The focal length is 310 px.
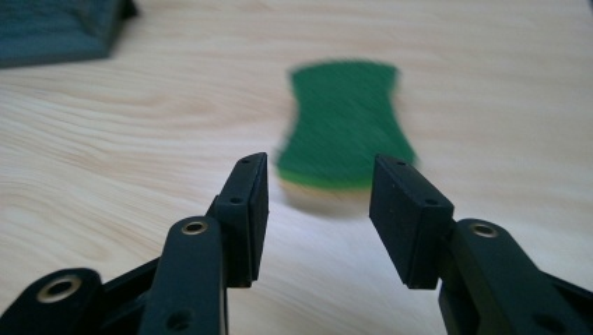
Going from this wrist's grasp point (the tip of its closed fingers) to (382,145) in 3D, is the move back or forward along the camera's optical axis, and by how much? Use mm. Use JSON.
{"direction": "forward", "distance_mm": 53}

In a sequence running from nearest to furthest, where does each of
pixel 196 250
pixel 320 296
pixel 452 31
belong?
pixel 196 250, pixel 320 296, pixel 452 31

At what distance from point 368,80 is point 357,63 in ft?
0.066

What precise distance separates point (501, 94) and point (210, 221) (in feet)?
0.746

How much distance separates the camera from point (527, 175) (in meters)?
0.174

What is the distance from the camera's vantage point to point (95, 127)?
0.811 feet

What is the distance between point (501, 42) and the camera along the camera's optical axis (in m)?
0.249

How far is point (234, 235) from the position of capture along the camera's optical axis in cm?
7.6

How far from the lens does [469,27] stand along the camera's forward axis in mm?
268

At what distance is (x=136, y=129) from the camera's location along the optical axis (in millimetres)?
241

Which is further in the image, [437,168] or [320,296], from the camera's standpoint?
[437,168]

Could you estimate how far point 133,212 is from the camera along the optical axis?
191 millimetres

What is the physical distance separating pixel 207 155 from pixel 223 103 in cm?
5.4

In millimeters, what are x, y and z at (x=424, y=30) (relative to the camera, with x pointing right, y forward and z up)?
(117, 275, 125)

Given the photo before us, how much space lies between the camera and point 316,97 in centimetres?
19.6

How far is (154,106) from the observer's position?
25.5cm

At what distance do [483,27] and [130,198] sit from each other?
1.038 feet

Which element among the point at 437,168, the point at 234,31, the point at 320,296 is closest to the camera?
the point at 320,296

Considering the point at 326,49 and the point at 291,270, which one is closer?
the point at 291,270

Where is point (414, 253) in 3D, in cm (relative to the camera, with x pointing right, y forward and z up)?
(3.0, 7.7, -2.2)

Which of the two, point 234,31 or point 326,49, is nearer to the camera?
point 326,49

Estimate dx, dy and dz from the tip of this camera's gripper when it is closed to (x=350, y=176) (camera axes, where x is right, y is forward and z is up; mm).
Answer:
(20, 48, 2)

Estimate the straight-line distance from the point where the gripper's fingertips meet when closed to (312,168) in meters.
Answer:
0.053

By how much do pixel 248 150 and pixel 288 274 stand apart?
0.303 ft

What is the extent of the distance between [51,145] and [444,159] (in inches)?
11.49

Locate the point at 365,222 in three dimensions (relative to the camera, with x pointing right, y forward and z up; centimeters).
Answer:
(3.9, 16.9, -3.1)

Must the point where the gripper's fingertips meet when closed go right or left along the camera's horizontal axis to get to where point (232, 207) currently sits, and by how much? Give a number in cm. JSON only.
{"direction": "left", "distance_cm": 2.4}
